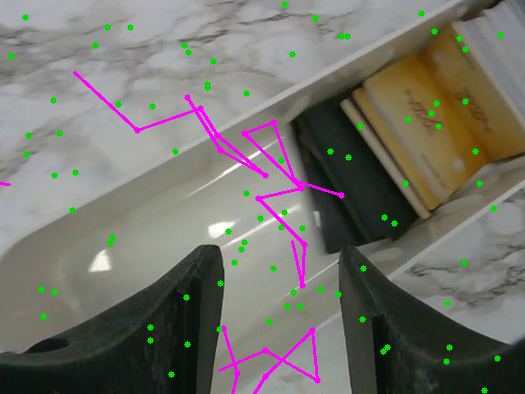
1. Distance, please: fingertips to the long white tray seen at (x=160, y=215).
14.2 centimetres
